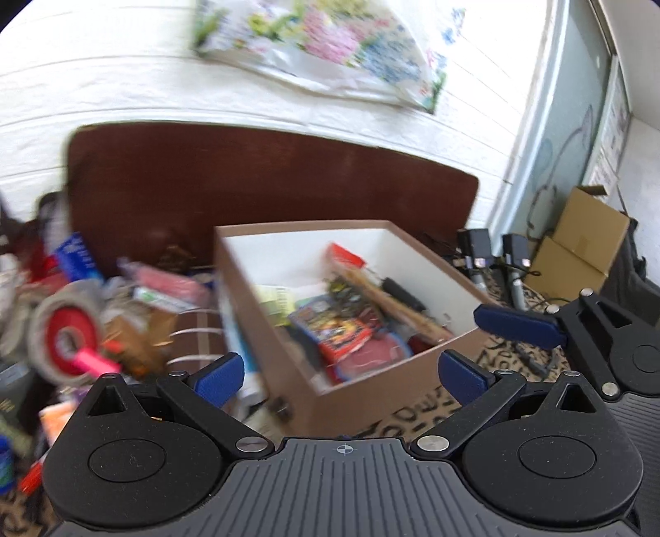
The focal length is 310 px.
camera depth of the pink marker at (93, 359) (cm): 19.8
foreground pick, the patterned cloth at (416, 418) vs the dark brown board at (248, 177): patterned cloth
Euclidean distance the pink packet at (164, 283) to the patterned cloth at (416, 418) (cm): 34.1
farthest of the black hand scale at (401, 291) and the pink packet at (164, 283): black hand scale
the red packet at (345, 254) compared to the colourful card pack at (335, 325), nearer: colourful card pack
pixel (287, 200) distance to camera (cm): 47.5
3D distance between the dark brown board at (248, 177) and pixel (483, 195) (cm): 68.6
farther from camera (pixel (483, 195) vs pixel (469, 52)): pixel (483, 195)
